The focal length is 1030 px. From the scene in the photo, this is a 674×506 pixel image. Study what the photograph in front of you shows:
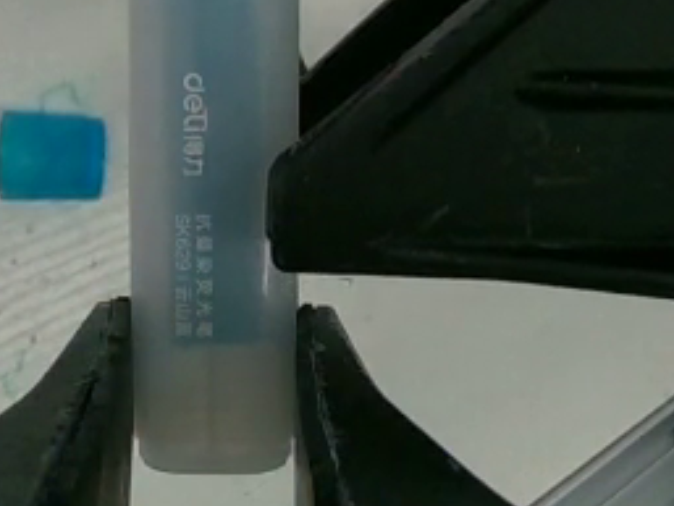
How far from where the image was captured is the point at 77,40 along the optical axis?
0.314 meters

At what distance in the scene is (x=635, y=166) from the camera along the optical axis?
12.4 cm

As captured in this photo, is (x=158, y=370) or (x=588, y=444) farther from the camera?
(x=588, y=444)

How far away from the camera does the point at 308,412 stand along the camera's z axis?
10.8cm

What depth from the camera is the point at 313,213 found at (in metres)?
0.126

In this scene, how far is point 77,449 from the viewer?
0.092m

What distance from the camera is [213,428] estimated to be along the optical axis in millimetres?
141

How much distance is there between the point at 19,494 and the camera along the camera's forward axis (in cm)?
8.3

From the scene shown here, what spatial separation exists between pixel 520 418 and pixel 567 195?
1.054 ft

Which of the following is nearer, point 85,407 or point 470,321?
point 85,407

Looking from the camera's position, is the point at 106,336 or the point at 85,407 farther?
the point at 106,336

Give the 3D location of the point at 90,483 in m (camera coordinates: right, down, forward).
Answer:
(-0.022, 0.020, 0.091)

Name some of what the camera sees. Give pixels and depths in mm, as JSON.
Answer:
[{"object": "loose blue cap", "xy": [48, 153], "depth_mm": 304}, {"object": "frosted highlighter", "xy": [208, 300], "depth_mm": 139}]

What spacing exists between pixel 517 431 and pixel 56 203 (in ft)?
0.716

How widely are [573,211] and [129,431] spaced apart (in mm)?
60

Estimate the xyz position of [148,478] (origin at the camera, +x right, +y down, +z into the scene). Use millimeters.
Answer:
(-63, 74, 345)

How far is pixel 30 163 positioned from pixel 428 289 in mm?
166

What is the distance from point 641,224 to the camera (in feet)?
0.413
